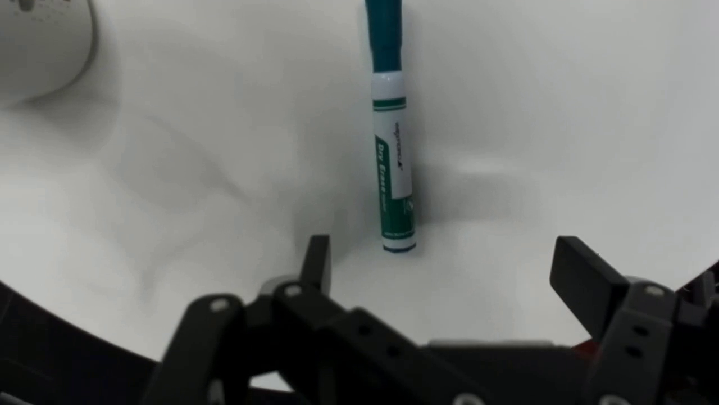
Operator: Camera-to-point (x=37, y=163) range (centimeters)? A rough figure will do.
Robot: 23
Operator: How distant is the pen at (x=392, y=145) from point (x=327, y=143) (centimeters)? A rough figure will do.
Robot: 4
Operator: Can you tell me whether the pen at (x=392, y=145) or point (x=607, y=341) is closer to the camera?
Robot: point (x=607, y=341)
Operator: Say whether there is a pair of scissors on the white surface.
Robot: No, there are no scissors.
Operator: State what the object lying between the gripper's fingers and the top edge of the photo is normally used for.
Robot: It is normally used for writing or drawing on whiteboards.
Operator: How far away does point (x=453, y=94) sit from the point where this was shot (centimeters)? A rough figure will do.
Robot: 22
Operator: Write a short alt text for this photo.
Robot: A green dry erase marker lies on a white surface in front of a black robotic gripper.
